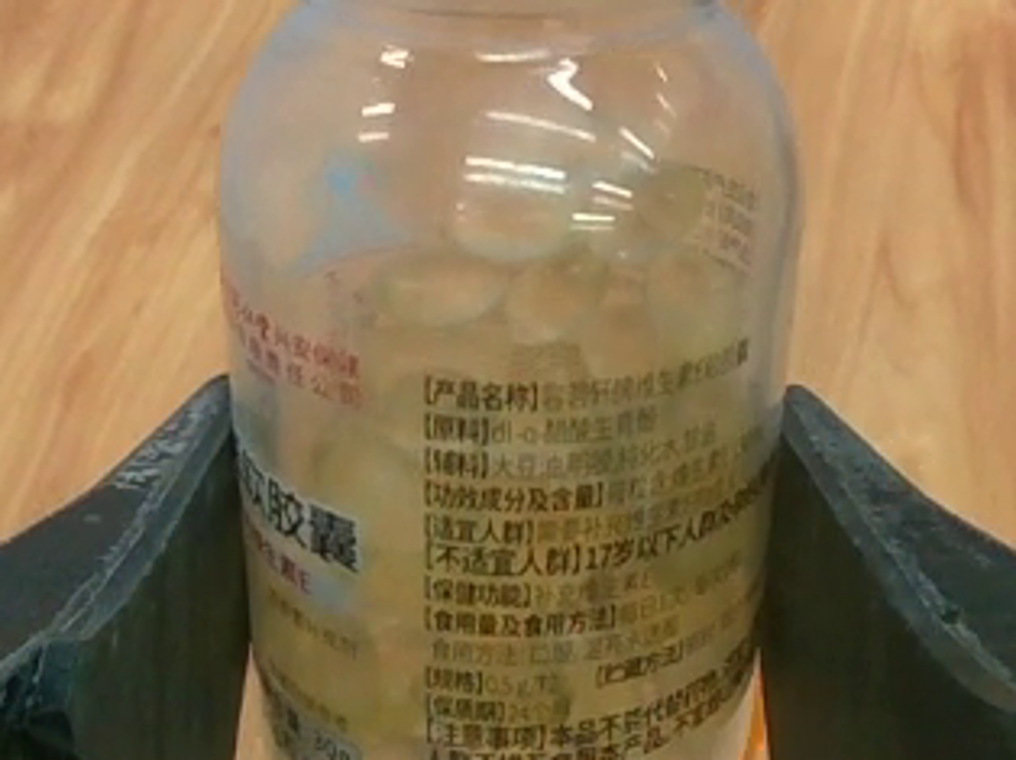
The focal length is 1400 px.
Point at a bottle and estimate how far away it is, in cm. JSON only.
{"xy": [509, 185], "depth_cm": 10.1}
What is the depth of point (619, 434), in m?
0.106
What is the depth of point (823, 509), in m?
0.112
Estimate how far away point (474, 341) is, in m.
0.103
